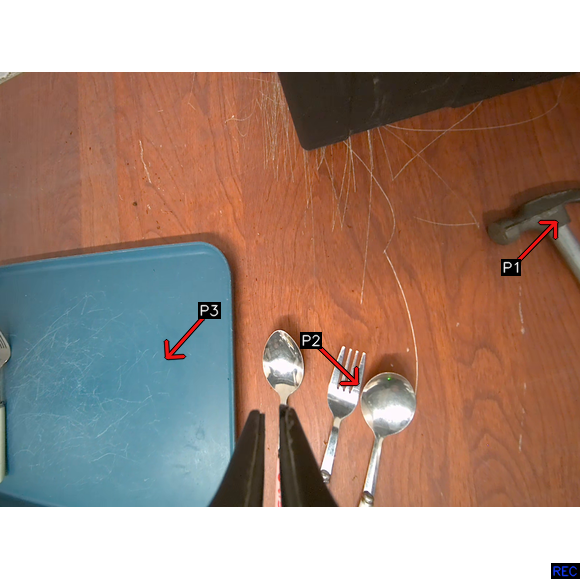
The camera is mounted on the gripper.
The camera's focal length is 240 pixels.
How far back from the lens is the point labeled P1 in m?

0.163

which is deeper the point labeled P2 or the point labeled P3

point labeled P3

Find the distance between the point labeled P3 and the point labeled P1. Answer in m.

0.313

